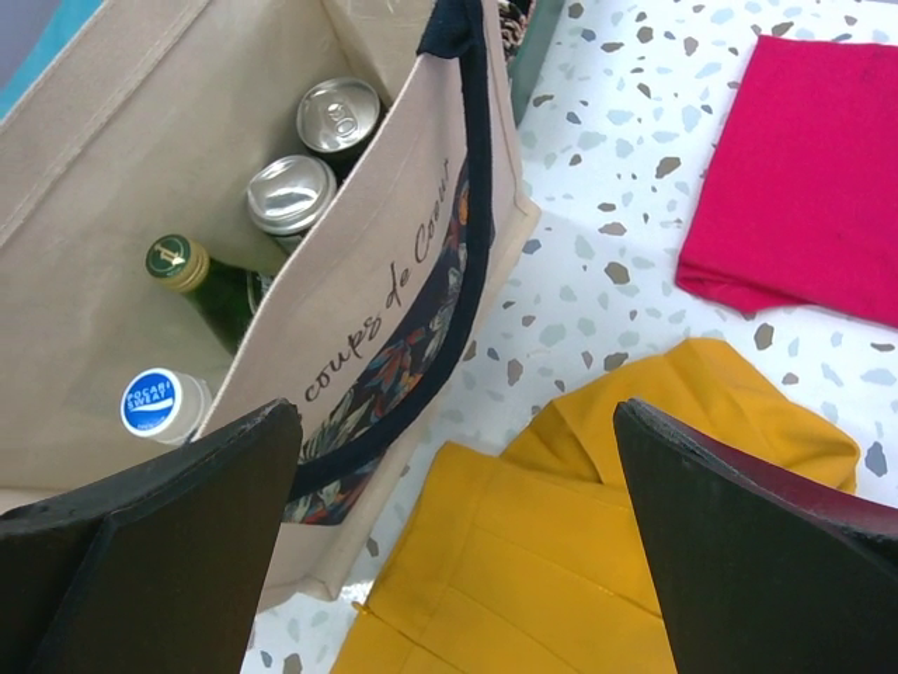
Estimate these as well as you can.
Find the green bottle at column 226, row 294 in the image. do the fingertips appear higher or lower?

lower

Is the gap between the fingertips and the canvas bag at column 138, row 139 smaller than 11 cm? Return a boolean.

false

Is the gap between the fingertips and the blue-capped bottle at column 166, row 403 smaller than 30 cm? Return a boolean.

true

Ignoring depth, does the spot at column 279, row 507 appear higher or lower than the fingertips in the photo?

lower

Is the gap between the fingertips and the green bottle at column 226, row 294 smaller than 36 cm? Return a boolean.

true

